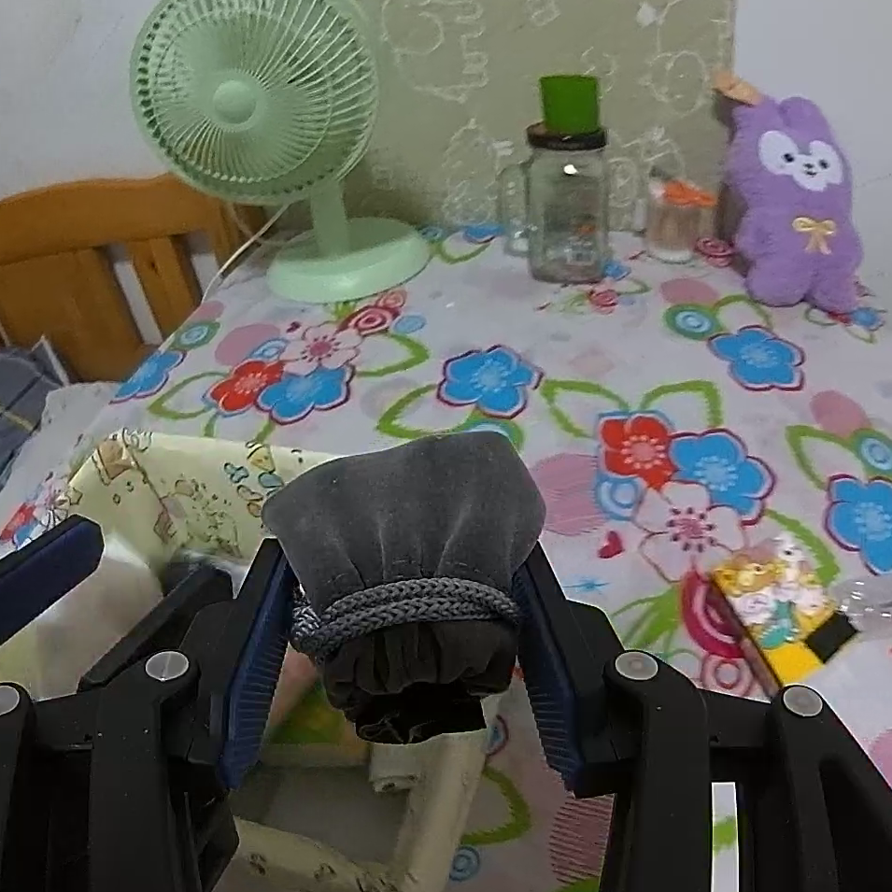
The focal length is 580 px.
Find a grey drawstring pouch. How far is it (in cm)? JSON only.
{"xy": [406, 544], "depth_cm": 10.1}
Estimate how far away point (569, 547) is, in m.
0.29
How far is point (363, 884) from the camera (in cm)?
10.7
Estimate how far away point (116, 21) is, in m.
0.56
